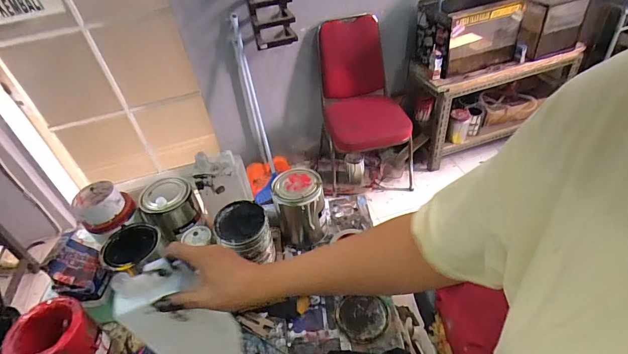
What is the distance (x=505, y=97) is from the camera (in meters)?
2.319

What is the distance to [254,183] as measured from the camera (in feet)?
7.313

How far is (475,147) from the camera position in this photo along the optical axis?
2203 millimetres

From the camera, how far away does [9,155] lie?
1.794 m

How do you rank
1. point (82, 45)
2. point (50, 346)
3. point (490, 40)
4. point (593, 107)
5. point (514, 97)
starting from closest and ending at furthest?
point (593, 107), point (50, 346), point (82, 45), point (490, 40), point (514, 97)

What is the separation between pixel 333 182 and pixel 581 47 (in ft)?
5.255

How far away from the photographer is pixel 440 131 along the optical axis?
203.6 centimetres

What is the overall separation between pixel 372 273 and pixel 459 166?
192.5 centimetres

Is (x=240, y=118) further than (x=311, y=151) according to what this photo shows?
No

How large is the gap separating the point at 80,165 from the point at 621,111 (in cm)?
257.6

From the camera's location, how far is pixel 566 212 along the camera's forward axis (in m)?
0.227

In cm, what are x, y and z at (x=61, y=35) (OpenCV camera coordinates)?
(-120.2, -67.3, 172.3)

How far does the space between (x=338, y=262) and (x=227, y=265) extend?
5.47 inches

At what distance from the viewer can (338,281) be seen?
45.4 centimetres

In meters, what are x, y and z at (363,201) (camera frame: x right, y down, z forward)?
(0.126, 0.063, 0.914)

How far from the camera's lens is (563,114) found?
238 millimetres

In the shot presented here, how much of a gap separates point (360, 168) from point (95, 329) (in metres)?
1.676

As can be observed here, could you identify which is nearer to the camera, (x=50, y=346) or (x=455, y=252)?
(x=455, y=252)

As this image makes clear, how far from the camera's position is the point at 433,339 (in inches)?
32.66

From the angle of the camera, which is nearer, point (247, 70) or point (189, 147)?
point (247, 70)

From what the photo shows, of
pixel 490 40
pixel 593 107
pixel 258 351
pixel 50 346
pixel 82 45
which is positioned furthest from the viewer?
pixel 490 40

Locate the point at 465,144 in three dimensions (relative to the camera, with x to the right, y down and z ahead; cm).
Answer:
(91.1, -19.4, 216.9)

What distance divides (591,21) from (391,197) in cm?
142.8
